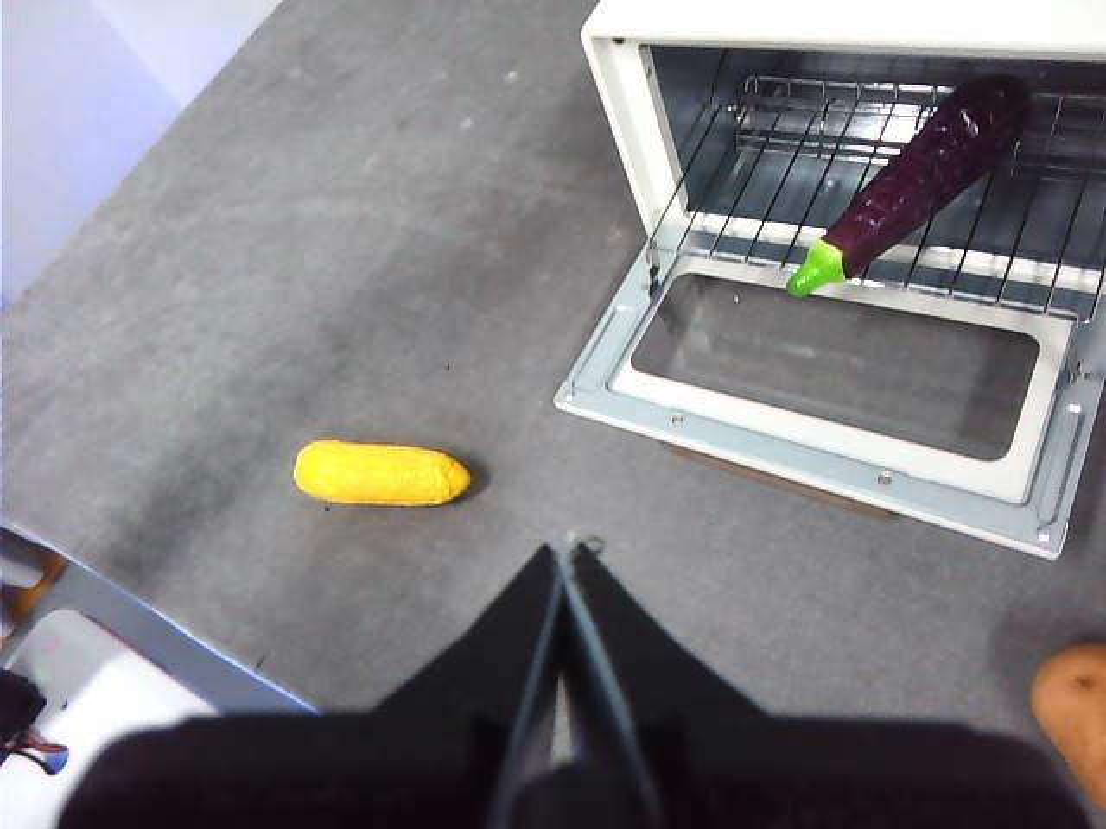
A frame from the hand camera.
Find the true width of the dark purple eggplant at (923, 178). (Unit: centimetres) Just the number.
3.8
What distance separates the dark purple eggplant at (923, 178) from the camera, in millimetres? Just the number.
414
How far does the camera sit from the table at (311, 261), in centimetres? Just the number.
71.8
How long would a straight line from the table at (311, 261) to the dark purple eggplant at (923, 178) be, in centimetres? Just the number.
52.1
